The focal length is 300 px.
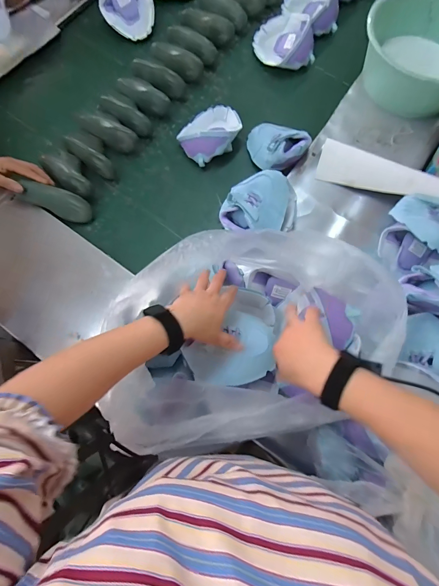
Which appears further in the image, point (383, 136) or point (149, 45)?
point (149, 45)

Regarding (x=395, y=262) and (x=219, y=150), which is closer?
(x=395, y=262)

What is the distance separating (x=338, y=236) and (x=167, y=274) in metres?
0.43

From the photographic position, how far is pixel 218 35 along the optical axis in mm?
818

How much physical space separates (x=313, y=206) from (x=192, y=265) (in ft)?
1.24

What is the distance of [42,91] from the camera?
815mm

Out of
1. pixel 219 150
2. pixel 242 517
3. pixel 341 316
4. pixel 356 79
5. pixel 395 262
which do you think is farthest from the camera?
pixel 356 79

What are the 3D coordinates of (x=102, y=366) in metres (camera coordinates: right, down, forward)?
(-0.130, 0.082, 0.336)

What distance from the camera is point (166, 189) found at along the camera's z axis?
73.2cm

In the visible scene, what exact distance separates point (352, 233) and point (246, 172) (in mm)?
287

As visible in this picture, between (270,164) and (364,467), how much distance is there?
621 mm

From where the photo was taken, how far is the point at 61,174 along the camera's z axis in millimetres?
690

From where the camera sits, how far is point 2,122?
0.78 m

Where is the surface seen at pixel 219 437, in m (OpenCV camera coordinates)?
(0.000, 0.211, 0.442)

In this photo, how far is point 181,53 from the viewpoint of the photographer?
0.77m

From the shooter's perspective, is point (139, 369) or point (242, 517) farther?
point (139, 369)

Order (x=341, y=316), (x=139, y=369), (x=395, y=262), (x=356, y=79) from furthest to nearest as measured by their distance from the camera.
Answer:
1. (x=356, y=79)
2. (x=395, y=262)
3. (x=341, y=316)
4. (x=139, y=369)

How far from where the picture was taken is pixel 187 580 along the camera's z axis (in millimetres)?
171

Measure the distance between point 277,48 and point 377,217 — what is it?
1.810 feet

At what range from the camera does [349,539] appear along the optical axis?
0.21 meters

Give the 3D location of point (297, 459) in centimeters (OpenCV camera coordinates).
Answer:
(13.5, 28.8, 52.4)

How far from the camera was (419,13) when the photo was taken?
0.73 m

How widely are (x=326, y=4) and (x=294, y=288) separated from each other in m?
0.81
